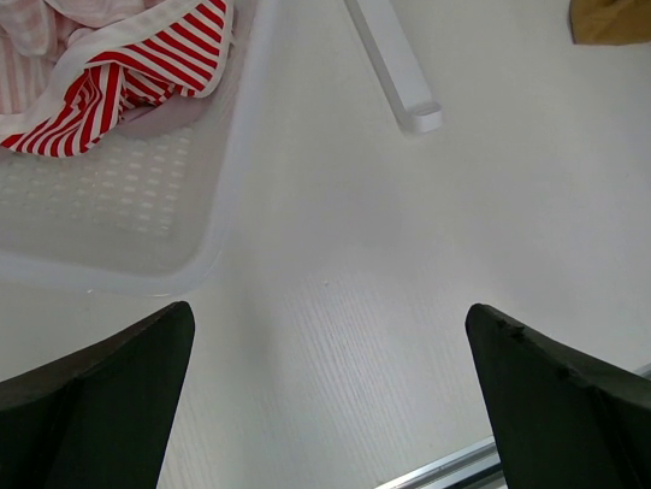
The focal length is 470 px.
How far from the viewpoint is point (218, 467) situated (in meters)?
0.338

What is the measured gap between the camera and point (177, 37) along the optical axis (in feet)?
0.933

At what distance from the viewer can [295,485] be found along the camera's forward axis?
345mm

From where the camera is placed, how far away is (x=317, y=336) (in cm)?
36.5

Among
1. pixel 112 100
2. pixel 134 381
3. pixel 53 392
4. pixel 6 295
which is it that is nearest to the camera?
pixel 53 392

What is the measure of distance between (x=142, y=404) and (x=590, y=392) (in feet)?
0.312

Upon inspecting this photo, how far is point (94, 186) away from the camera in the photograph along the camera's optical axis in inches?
13.90

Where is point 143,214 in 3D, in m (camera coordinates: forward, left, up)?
(0.357, 0.137, 0.022)

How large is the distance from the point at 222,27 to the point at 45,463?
0.291 metres

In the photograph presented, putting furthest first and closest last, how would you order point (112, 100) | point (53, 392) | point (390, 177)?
point (390, 177) > point (112, 100) > point (53, 392)

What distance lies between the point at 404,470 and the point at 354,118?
0.288 m

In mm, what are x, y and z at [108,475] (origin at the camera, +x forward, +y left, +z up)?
(94, 44, -47)

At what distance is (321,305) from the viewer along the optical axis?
36.9 cm

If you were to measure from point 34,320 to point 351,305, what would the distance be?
0.755 ft

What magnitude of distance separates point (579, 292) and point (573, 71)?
214mm

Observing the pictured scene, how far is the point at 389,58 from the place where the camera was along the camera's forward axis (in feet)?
1.299

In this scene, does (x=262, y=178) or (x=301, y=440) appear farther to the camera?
(x=262, y=178)

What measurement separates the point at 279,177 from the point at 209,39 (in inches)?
4.56

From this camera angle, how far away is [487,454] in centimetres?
37.3

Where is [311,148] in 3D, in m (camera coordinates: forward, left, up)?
(0.389, 0.012, 0.079)

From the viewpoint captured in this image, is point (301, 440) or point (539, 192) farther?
point (539, 192)

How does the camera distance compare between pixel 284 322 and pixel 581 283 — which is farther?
pixel 581 283

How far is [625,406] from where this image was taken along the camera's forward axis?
0.226 feet
